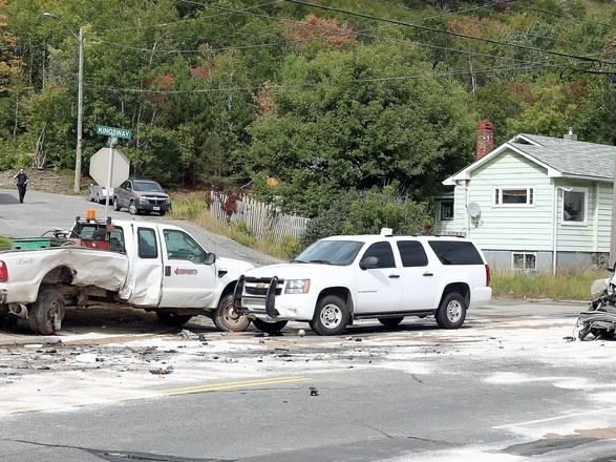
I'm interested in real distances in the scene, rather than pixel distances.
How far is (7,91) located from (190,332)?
53.3 meters

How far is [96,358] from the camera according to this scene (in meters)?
14.9

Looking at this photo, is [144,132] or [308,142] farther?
[144,132]

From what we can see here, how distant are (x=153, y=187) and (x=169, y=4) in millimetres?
29602

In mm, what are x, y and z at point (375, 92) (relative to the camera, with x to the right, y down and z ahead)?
(2704, -5554, 43689)

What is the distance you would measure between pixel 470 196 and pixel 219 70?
112 feet

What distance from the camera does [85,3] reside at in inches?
2860

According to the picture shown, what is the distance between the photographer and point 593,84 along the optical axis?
65.1 meters

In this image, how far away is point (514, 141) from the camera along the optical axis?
41.3 m

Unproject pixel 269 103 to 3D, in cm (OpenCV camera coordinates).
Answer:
(-243, -800, 6829)

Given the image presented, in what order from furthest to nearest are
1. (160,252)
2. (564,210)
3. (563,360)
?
(564,210)
(160,252)
(563,360)

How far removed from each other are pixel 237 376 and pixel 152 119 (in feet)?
174

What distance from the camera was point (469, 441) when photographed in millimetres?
9315

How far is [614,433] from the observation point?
31.9 feet

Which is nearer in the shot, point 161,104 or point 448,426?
point 448,426

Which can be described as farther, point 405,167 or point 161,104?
point 161,104

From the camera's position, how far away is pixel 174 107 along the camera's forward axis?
65.5 metres

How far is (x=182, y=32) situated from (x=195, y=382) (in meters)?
64.7

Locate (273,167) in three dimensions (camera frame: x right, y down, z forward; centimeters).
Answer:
(-141, -260, 4456)

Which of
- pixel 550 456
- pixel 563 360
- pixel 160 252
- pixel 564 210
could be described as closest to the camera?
pixel 550 456

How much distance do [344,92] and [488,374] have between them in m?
30.8

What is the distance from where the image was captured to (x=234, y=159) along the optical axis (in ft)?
214

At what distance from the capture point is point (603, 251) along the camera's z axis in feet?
132
